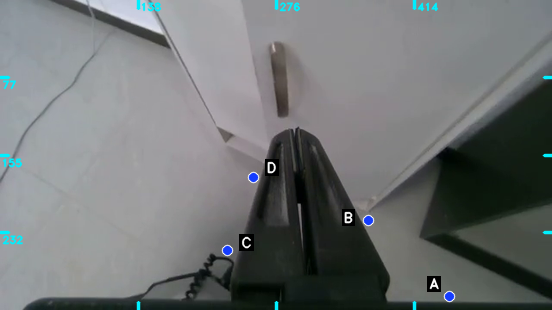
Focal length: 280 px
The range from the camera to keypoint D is 0.89m.
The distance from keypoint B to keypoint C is 0.43m.
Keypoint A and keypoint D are 0.62m apart.
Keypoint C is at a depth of 0.83m.
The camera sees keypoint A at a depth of 0.73m.
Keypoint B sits 0.83m from the camera.
